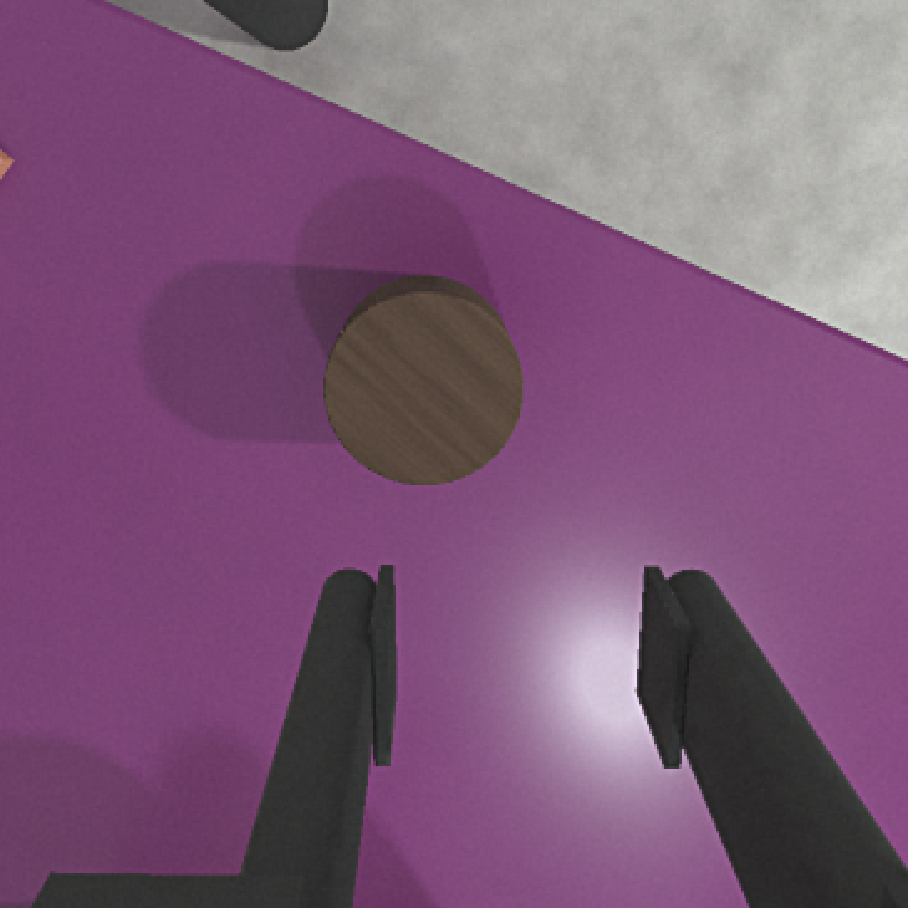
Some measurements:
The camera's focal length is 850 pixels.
Prompt: How far is the cylinder in front of your fingers, counting only the direction they point in m? Leave out the unit.
Response: 0.087

Prompt: How far is point <685, 449> in front of your fingers, counting only the direction they point in m? Leave out the unit.
Response: 0.118

Prompt: To point the jaws dead-on at the cylinder, how much should they move horizontally and vertically in the gripper frame in m?
Response: left: 0.015, then up: 0.014

Prompt: In this picture, point <685, 449> is left of the gripper or right?
Response: right

